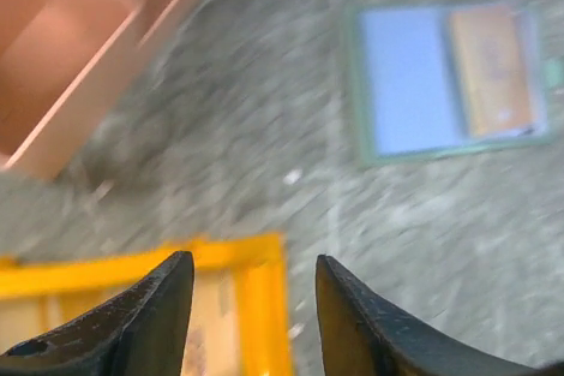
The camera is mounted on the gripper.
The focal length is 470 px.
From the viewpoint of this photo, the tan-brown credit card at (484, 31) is 32.5 cm away.
